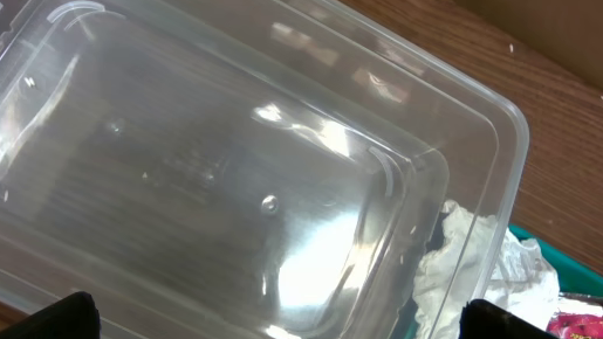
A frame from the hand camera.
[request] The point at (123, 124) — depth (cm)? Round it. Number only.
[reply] 26
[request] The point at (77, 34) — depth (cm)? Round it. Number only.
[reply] 26
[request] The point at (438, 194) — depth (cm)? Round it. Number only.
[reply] 29
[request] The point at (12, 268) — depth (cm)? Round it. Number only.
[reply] 23
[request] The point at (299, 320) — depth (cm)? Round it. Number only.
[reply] 26
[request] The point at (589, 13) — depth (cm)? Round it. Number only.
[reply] 29
